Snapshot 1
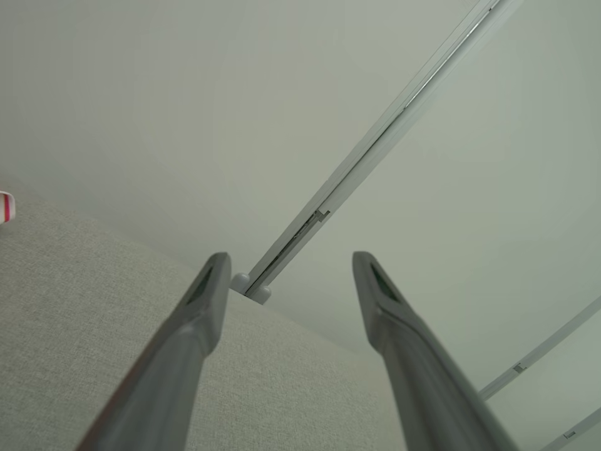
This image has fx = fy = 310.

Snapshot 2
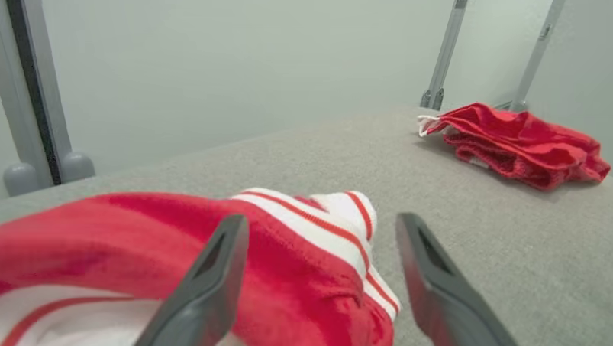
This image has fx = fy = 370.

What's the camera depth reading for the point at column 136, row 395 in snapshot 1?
58 mm
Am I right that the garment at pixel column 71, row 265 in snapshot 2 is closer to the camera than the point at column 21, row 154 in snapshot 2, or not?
yes
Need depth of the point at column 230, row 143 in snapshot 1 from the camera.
661 mm
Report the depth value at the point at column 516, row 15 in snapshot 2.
1128 mm
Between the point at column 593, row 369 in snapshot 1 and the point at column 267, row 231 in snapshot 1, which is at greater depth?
the point at column 593, row 369 in snapshot 1
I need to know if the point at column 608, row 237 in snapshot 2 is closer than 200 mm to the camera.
no
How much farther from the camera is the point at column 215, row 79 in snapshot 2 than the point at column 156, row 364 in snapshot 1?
622 mm
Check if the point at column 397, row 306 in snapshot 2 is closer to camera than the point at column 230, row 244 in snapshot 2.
no
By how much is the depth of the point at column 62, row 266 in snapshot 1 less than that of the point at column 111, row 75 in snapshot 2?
289 mm
